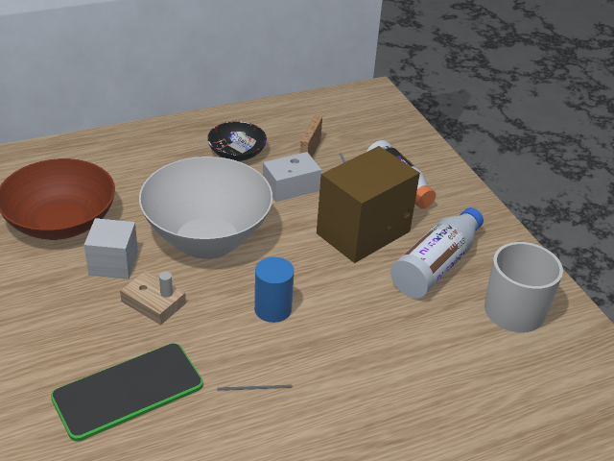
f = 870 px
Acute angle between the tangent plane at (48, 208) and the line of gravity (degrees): 88
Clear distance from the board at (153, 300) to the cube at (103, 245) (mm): 19
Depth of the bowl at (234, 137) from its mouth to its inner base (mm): 23
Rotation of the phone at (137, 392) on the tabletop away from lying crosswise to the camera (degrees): 32
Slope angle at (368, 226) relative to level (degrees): 90
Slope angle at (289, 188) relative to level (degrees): 90
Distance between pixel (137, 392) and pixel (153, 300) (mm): 128
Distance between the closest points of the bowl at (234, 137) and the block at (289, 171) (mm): 38
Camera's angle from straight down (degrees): 50
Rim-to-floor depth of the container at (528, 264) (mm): 71
